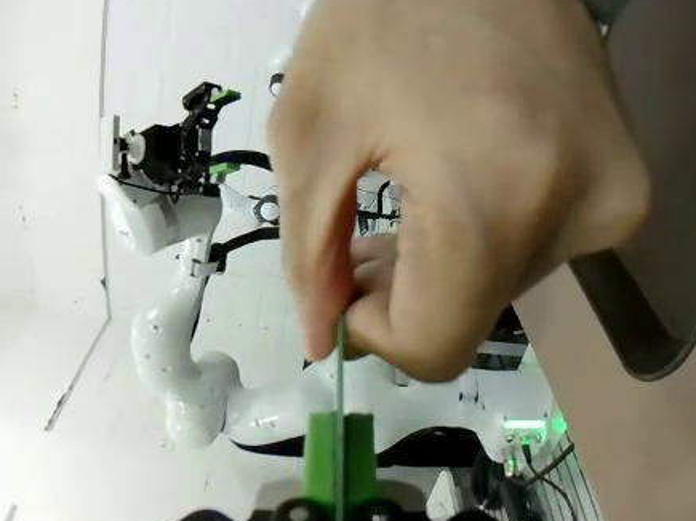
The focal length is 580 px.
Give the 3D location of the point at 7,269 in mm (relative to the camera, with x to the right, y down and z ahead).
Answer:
(-2306, 36, 3408)

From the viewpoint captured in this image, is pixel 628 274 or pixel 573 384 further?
pixel 573 384

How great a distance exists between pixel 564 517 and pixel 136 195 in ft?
2.736

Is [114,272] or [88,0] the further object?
[114,272]

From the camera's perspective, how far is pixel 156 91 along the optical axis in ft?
9.542

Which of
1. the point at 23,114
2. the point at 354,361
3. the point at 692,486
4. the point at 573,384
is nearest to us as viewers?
the point at 692,486

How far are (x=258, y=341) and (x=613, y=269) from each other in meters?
3.478

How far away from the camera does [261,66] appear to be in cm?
287.8

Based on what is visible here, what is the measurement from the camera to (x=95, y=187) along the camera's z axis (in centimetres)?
317.2

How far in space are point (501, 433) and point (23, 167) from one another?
320.6 cm

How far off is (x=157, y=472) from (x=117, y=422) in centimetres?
41.6

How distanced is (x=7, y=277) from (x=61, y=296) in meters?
0.427

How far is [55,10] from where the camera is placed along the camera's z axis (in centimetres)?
263.4

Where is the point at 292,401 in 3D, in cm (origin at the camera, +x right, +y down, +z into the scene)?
(-9.8, 24.8, 97.8)

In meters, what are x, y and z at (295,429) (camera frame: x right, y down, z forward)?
(-0.094, 0.303, 0.996)

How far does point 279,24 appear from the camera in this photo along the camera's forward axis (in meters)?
2.768

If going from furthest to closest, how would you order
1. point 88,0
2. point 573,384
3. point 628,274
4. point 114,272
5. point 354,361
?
point 114,272, point 88,0, point 354,361, point 573,384, point 628,274

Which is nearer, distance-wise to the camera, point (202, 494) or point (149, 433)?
point (202, 494)

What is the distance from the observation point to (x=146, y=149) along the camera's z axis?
697mm

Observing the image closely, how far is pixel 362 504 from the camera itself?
0.108m

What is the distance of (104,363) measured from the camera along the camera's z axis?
130.05 inches

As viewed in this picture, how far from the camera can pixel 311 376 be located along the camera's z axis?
98.1cm
